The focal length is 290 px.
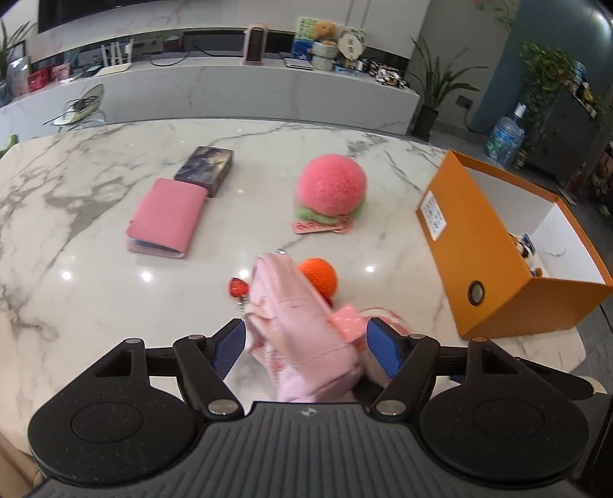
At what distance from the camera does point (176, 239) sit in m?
0.28

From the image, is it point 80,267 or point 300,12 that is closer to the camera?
point 80,267

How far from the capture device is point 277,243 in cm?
32.1

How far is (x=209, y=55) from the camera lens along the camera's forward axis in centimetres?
126.9

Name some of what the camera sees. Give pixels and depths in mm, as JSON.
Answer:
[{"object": "pale pink pouch", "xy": [303, 330], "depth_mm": 160}, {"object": "tag", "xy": [313, 226], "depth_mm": 345}, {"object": "orange crochet ball", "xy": [320, 277], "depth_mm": 255}, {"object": "red heart charm", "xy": [238, 287], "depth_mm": 265}, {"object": "pink wallet", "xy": [167, 218], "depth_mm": 286}, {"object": "dark card box", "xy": [205, 166], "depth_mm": 351}]

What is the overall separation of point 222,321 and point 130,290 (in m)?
0.10

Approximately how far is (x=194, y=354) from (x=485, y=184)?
0.44 metres

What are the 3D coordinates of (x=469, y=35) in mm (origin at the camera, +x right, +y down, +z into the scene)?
(1151, -1568, 1323)

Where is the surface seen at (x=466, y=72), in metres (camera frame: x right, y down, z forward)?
(1.194, -1.387, 1.583)

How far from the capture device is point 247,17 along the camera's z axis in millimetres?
1161

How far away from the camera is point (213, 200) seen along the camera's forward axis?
0.35m

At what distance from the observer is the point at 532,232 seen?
44.4 cm

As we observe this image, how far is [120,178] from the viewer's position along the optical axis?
34.4 cm

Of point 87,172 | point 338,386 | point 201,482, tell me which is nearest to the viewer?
point 201,482

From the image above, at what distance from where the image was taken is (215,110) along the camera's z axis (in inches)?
53.24

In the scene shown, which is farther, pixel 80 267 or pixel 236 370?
pixel 80 267

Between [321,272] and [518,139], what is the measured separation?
7.731 feet

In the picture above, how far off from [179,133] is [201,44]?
1338 millimetres
